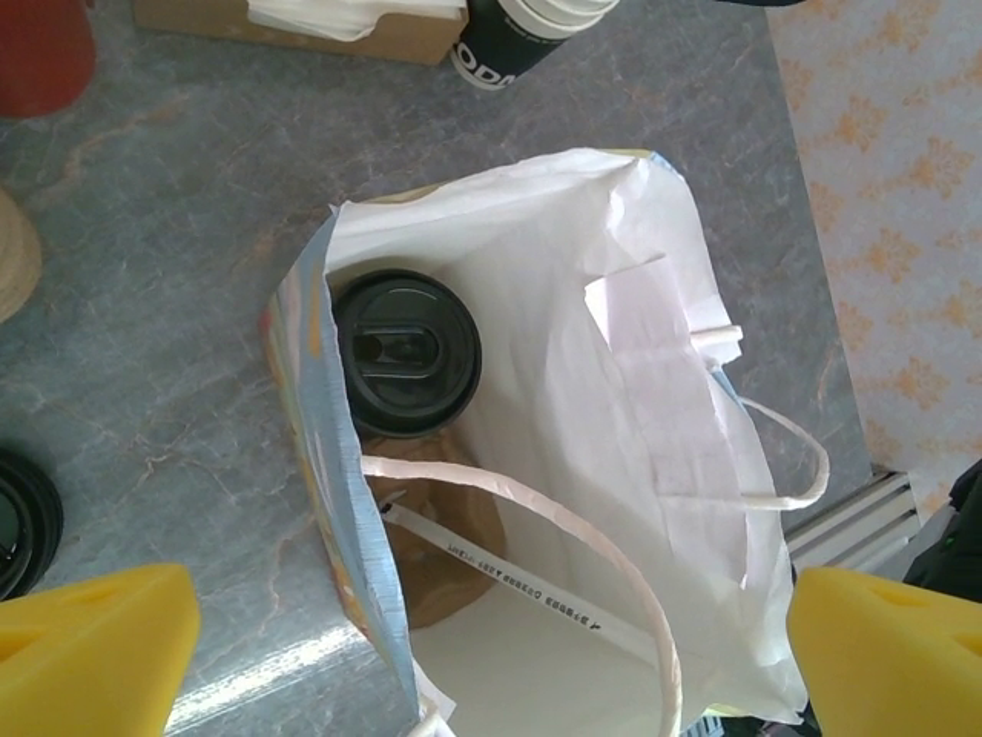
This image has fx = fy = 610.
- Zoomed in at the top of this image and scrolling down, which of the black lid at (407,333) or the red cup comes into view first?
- the red cup
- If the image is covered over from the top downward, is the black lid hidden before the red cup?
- no
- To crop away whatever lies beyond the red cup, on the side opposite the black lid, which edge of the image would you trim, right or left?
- left
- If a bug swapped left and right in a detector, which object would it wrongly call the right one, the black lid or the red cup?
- the red cup
